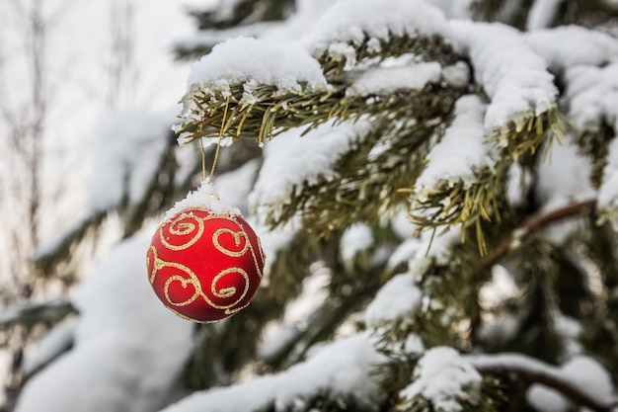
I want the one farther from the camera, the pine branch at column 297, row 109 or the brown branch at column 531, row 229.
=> brown branch
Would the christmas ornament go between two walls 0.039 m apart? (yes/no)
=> No
